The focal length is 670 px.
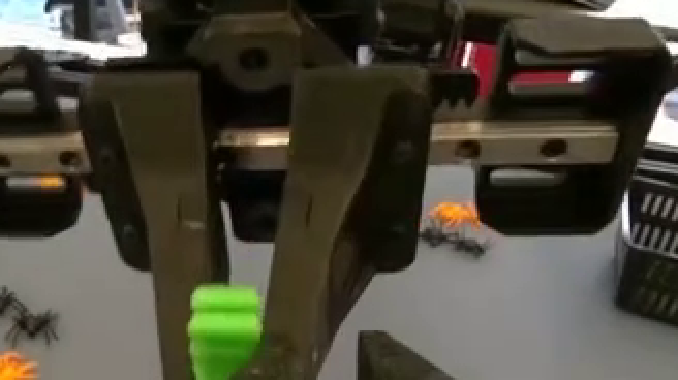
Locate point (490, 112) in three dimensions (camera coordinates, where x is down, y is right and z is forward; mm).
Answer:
(-19, 36, 174)

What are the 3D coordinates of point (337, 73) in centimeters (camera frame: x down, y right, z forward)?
(-2.4, -0.1, 14.5)

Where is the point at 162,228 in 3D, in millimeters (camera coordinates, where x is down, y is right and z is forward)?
(8, -36, 133)

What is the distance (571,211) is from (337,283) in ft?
0.27

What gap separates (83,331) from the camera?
34.8 cm

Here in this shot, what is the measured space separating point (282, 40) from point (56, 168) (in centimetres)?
6.9

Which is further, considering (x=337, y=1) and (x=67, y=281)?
(x=67, y=281)

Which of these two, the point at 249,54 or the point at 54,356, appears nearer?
the point at 249,54

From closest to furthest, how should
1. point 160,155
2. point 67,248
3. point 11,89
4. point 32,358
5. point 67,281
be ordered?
1. point 160,155
2. point 11,89
3. point 32,358
4. point 67,281
5. point 67,248

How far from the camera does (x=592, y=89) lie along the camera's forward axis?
6.85 inches

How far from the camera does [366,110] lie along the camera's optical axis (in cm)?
14.3

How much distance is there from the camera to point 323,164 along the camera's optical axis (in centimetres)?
13.9

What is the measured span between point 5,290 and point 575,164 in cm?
31.9

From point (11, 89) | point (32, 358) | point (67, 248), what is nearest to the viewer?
point (11, 89)

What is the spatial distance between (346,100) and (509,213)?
0.07 m

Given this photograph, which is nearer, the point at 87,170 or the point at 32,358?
the point at 87,170

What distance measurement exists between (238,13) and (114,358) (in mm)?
234

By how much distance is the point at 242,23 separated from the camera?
157 mm

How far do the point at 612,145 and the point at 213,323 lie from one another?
11.5 cm

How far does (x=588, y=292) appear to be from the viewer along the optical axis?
1.526 ft

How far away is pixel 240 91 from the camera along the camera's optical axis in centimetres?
16.1

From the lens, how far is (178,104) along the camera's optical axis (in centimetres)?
14.3

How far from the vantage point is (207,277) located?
128mm
